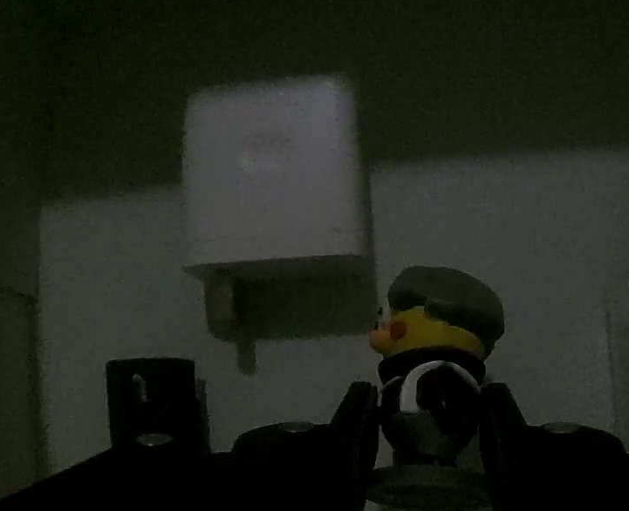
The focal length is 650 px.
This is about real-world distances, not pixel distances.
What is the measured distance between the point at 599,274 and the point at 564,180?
3.5 cm

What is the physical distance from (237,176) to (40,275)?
0.300 ft

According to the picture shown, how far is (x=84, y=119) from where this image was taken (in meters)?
0.24

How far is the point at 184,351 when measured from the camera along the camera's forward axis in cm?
21.6

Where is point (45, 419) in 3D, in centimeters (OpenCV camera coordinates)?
(-10.1, 5.9, 22.0)

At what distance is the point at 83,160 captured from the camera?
23.7 centimetres

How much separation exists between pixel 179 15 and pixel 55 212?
0.09 m

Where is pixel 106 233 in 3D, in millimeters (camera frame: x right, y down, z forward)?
(-76, -8, 229)

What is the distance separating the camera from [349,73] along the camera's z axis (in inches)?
8.98

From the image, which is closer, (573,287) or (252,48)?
(573,287)

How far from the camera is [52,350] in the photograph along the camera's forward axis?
0.22 meters

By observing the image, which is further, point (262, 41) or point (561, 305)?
point (262, 41)

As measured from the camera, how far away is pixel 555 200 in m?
0.21

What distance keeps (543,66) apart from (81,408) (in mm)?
206

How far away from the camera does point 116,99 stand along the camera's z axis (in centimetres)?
24.1

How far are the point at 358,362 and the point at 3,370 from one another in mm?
124

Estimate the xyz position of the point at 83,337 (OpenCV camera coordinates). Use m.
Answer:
(-0.084, 0.029, 0.223)

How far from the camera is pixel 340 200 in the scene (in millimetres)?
193

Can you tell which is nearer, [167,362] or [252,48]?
[167,362]

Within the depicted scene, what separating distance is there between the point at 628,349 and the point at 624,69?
0.10 m

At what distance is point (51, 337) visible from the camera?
225mm
